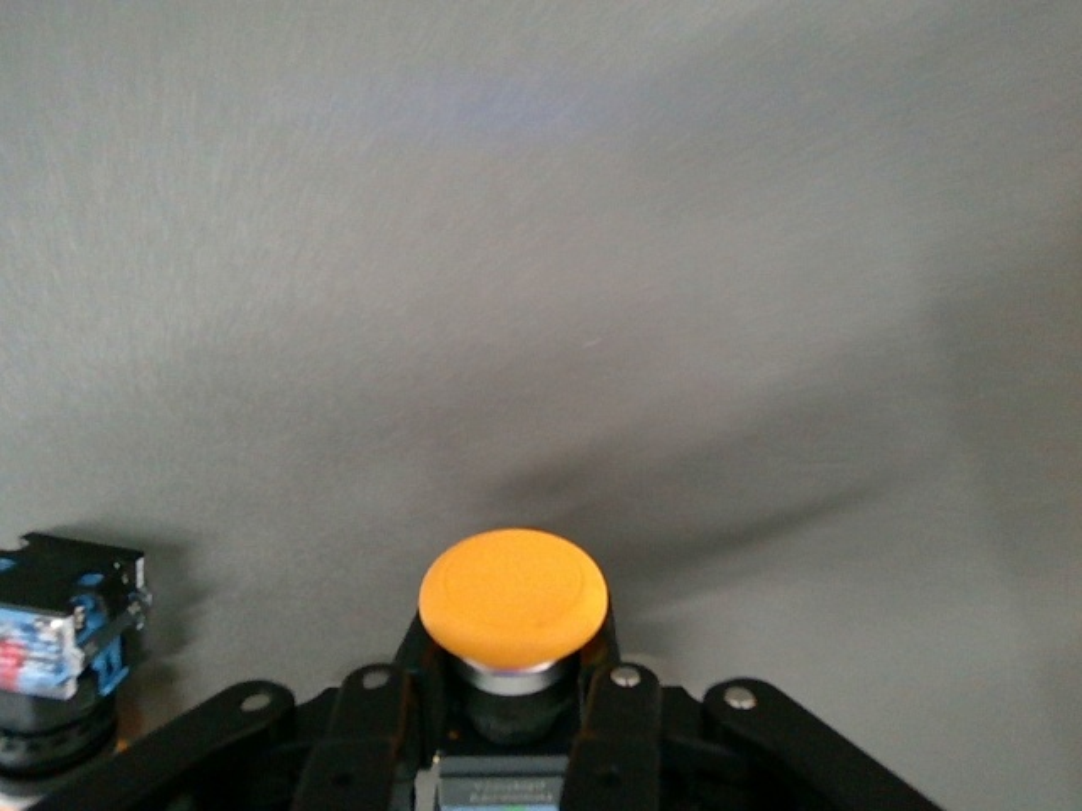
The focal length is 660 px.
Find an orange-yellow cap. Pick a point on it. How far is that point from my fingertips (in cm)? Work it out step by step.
Where the fingertips would meet: pixel (502, 646), depth ≈ 16.4 cm
Orange-yellow cap: pixel (513, 598), depth ≈ 13.6 cm
Forward = object depth − fingertip depth = 13.6 − 16.4 = -2.8 cm
Right of the fingertips ≈ 0.4 cm
Down from the fingertips ≈ -2.0 cm
Total distance = √(forward² + right² + down²) = √((-2.8)² + 0.4² + (-2.0)²) = 3.5 cm
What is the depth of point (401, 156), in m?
0.141
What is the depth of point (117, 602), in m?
0.170
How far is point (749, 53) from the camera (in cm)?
13.1
